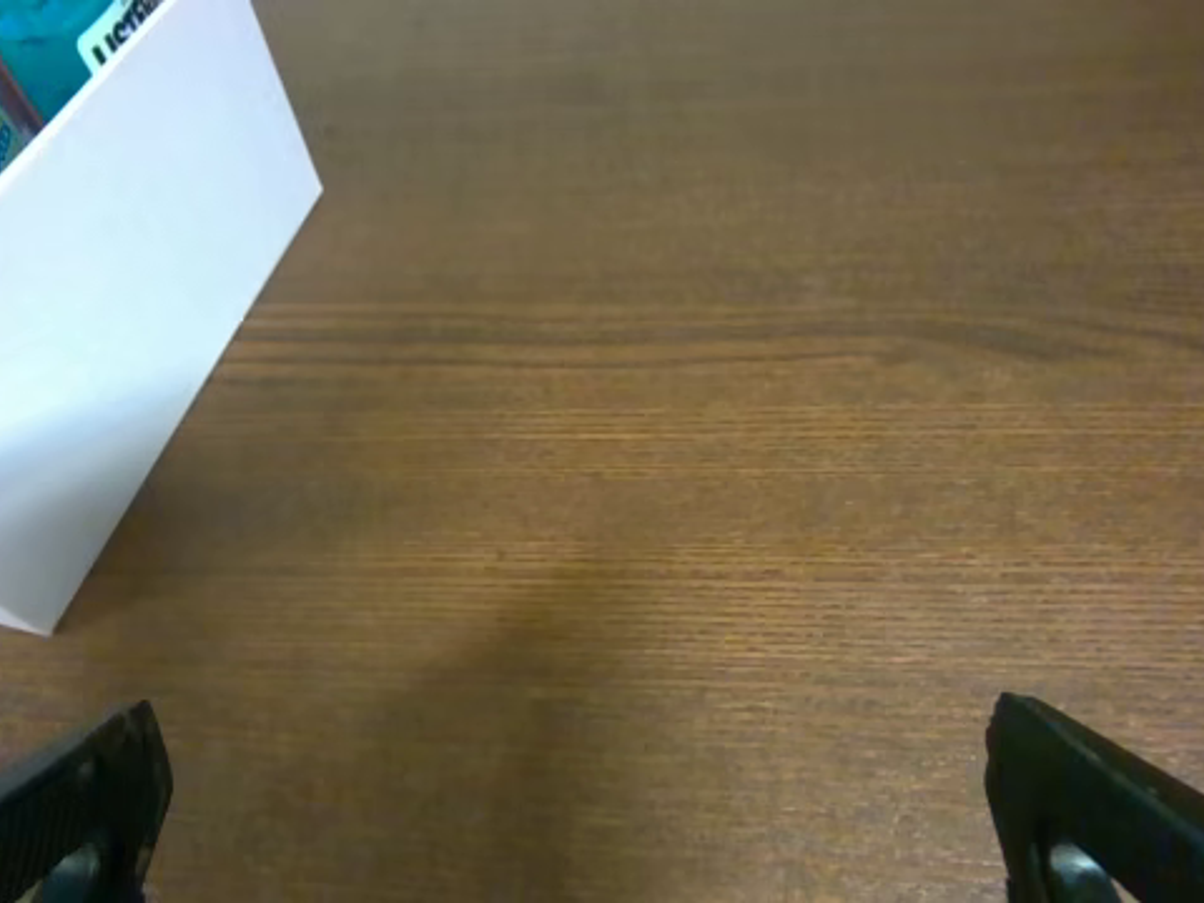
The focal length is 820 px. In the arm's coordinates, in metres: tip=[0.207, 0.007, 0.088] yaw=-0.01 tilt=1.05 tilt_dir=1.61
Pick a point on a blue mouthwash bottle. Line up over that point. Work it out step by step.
Blue mouthwash bottle: at (53, 38)
Where the gripper would land: (595, 873)
Gap right in the picture ≈ -0.128 m
Gap up in the picture ≈ 0.173 m
Picture right, in the arm's axes = (cos(yaw), sin(yaw)) = (cos(-0.01), sin(-0.01)) = (1.000, -0.010)
Picture up, in the arm's axes = (-sin(yaw), cos(yaw)) = (0.010, 1.000)
Move = gap right × picture right + gap up × picture up = -0.128 × (1.000, -0.010) + 0.173 × (0.010, 1.000) = (-0.126, 0.174) m
New position = tip + move = (0.207, 0.007) + (-0.126, 0.174) = (0.081, 0.181) m
Length of the move = √((-0.126)² + 0.174²) = 0.215 m
Lined up before moving (within 0.02 m)? 0.215 ≥ 0.02, so no
